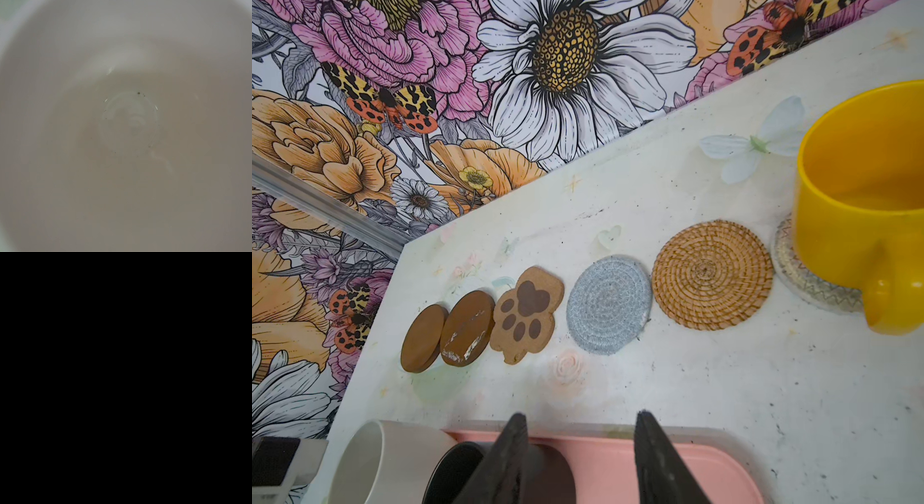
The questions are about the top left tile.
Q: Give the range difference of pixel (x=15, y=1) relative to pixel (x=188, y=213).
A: The extra depth of pixel (x=15, y=1) over pixel (x=188, y=213) is 6.6 cm.
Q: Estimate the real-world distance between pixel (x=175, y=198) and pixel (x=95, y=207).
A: Measured in 3D, the distance from pixel (x=175, y=198) to pixel (x=95, y=207) is 3.7 cm.
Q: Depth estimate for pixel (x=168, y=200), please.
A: In this image, the depth of pixel (x=168, y=200) is roughly 8.0 cm.
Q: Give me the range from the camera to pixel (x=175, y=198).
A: In this image, the depth of pixel (x=175, y=198) is roughly 7.9 cm.
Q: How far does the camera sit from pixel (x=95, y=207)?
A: The z-distance from the camera to pixel (x=95, y=207) is 7.2 cm.
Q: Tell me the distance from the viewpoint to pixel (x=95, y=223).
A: Pixel (x=95, y=223) sits 6.4 cm from the camera.
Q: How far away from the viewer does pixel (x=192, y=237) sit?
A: Pixel (x=192, y=237) lies at roughly 5.9 cm from the camera.
